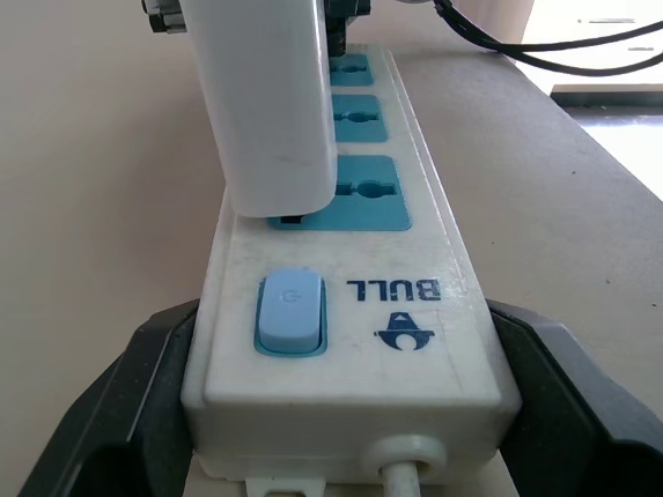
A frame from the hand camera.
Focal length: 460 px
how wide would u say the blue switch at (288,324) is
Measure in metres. I'd estimate 0.011 metres.
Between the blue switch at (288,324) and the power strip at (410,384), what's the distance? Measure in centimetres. I get 2.3 centimetres.
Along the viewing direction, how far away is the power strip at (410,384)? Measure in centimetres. The power strip at (410,384) sits about 7.5 centimetres away.
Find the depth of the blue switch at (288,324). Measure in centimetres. About 7.9 centimetres.
